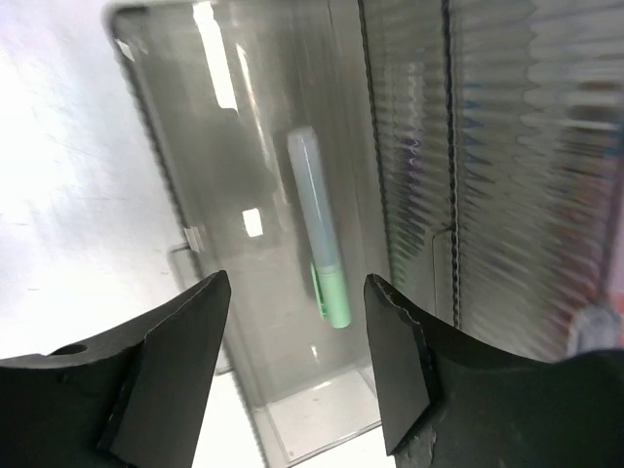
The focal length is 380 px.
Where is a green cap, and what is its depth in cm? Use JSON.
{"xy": [334, 297], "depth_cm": 23.6}
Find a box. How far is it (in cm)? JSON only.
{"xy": [196, 196], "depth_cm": 20.0}
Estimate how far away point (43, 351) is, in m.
0.20
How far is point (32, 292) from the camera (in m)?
0.19
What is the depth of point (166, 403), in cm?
9.1
